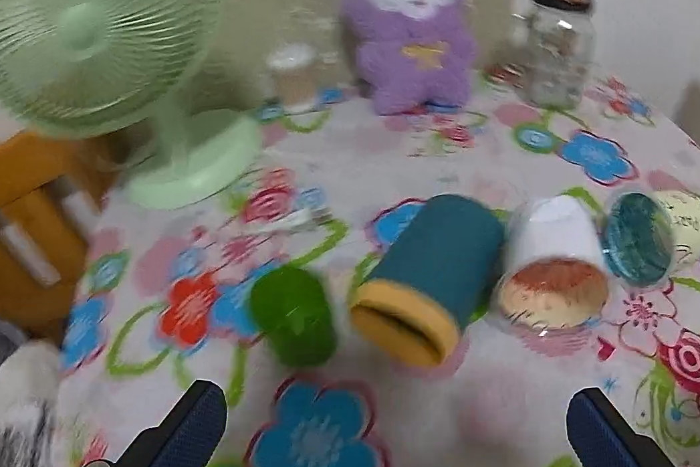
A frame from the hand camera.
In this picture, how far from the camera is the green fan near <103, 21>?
In camera coordinates, the green fan near <103, 21> has a depth of 192 mm.
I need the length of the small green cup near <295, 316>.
A ruler laid along the small green cup near <295, 316> would read about 67 mm.
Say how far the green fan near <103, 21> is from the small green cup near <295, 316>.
The estimated distance from the small green cup near <295, 316> to the green fan near <103, 21> is 248 mm.
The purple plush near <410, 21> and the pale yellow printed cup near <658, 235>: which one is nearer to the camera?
From the camera's viewpoint, the closer of the purple plush near <410, 21> and the pale yellow printed cup near <658, 235> is the pale yellow printed cup.
